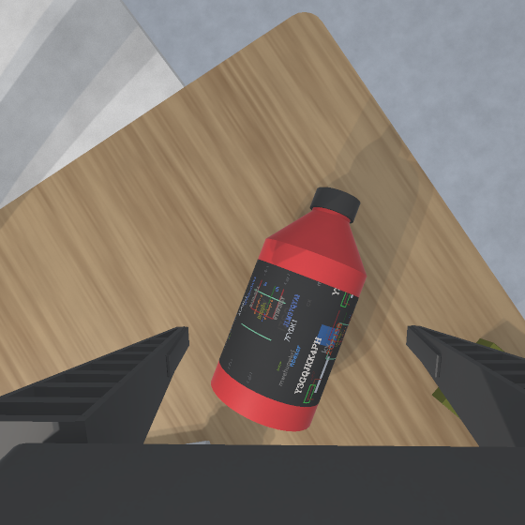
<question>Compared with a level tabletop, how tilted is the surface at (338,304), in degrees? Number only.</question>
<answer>34</answer>
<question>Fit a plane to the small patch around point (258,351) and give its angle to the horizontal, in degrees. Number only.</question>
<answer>24</answer>
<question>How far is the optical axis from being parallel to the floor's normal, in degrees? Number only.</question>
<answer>3</answer>
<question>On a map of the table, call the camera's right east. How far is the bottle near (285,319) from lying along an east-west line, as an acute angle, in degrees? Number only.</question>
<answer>69</answer>
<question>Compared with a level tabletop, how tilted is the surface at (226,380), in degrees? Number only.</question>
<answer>47</answer>
